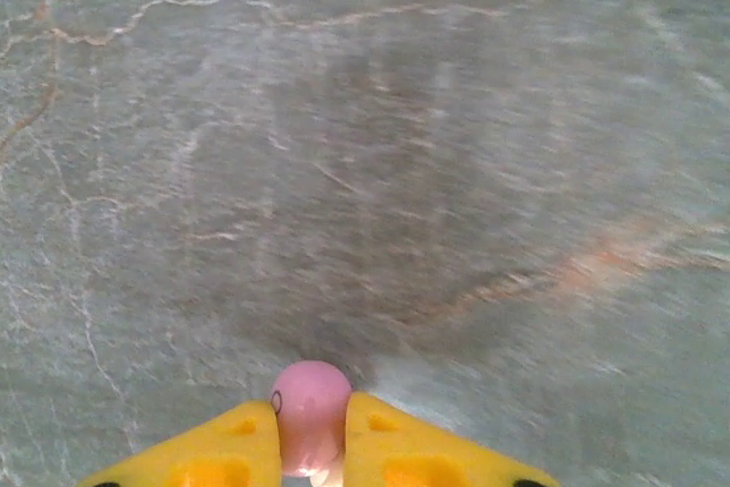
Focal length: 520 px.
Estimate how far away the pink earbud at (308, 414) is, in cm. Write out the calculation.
Real size ≈ 2.0 cm
Edges: (302, 477), (315, 360)
Size in pixels = √((315 - 302)² + (477 - 360)²) = 118 px
Distance = focal length × real size / size in pixels = 520 × 2.0 / 118 = 8.8 cm
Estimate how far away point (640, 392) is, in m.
0.100
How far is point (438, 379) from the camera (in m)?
0.106
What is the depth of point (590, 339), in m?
0.099
